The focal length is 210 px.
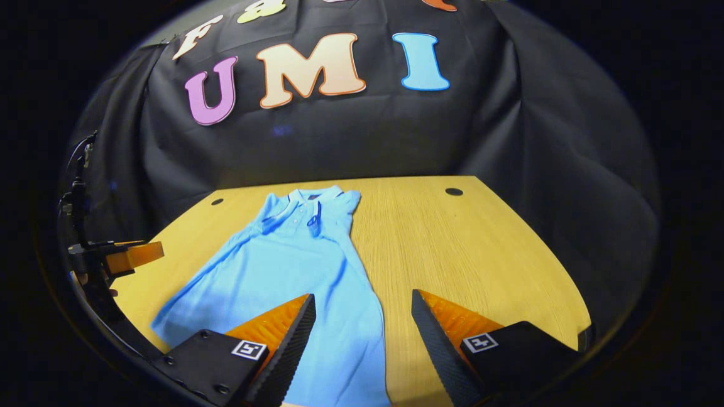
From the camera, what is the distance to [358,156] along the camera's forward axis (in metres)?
0.68

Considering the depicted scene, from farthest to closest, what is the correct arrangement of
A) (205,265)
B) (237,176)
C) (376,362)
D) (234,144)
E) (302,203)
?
(237,176) → (234,144) → (302,203) → (205,265) → (376,362)

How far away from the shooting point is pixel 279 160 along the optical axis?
0.68 metres

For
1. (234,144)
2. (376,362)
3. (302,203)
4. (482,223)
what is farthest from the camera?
(234,144)

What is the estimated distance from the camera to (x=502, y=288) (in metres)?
0.25

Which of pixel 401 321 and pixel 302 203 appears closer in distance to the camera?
pixel 401 321

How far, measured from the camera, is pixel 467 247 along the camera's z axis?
35.4cm

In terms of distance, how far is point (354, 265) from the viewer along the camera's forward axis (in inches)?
13.16

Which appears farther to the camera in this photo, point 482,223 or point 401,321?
point 482,223

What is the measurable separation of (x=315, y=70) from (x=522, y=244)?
0.80 metres

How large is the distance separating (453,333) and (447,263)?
10.76 inches

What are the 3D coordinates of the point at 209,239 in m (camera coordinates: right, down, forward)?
(-0.424, 0.110, 0.433)

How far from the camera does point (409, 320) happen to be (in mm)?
234

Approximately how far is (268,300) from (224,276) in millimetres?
130

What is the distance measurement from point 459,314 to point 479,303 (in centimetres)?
20.9

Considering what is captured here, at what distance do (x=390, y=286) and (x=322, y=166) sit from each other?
1.764ft

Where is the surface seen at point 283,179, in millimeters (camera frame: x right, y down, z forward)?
(-302, -108, 733)

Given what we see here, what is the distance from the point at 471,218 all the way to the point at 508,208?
149 millimetres

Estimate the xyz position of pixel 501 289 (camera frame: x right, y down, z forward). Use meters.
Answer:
(0.234, 0.160, 0.247)

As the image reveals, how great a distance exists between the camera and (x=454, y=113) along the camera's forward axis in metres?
0.59

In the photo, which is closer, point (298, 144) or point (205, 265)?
point (205, 265)

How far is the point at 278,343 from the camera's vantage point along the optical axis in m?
0.07

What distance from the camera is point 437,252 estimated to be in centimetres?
35.3
